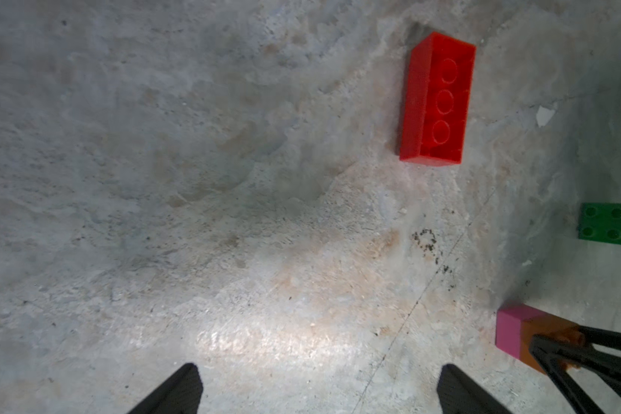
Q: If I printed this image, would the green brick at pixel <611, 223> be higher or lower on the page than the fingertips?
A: In the image, the green brick at pixel <611, 223> appears higher than the fingertips.
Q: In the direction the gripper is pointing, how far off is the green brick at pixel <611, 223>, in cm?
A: Something like 12.7 centimetres.
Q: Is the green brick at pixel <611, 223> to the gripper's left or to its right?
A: It's right for the green brick at pixel <611, 223>.
